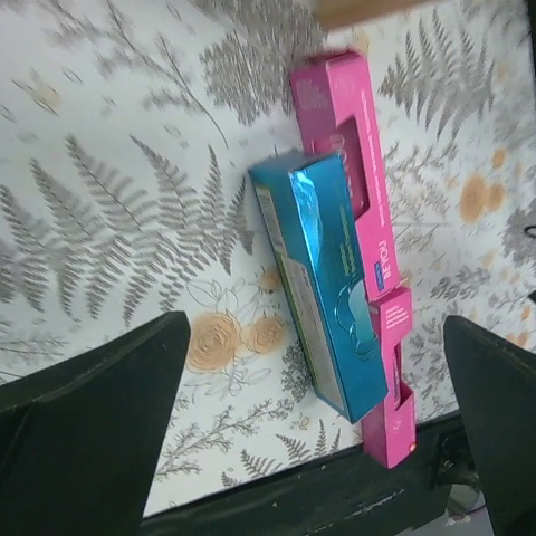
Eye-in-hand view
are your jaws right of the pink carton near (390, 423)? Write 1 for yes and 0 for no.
0
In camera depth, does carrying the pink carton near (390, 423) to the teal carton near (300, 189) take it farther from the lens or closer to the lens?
Closer.
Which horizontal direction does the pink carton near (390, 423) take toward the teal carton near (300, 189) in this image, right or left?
Left.
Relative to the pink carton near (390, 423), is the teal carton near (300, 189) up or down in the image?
Up.
